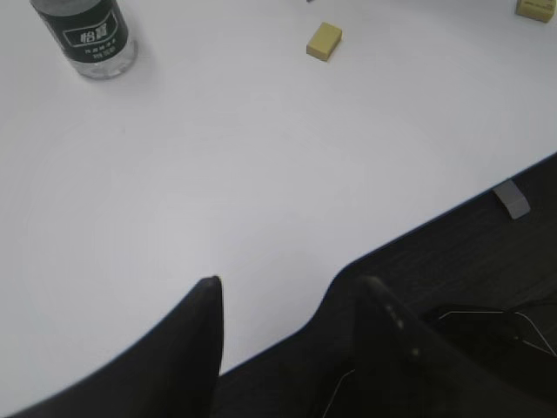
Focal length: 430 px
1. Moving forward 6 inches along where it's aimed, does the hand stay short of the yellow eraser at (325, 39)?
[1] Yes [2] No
1
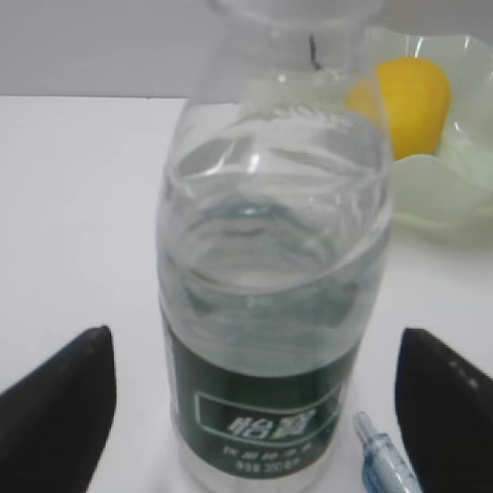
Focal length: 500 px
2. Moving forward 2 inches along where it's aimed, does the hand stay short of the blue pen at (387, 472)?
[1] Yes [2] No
2
